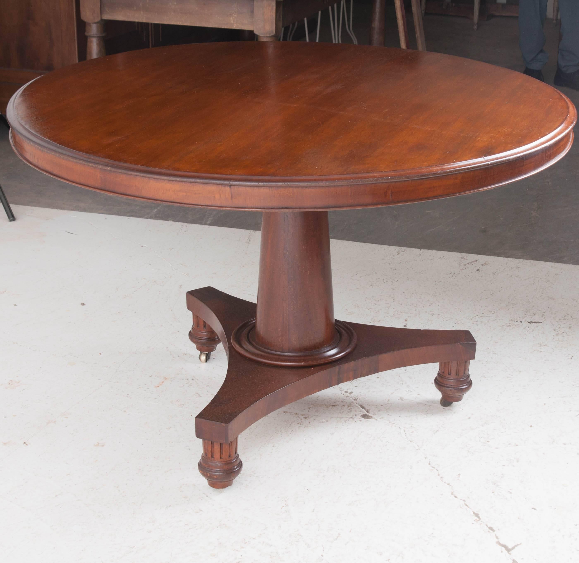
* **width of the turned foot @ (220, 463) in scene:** 0.3 ft.
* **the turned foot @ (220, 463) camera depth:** 8.2 ft.
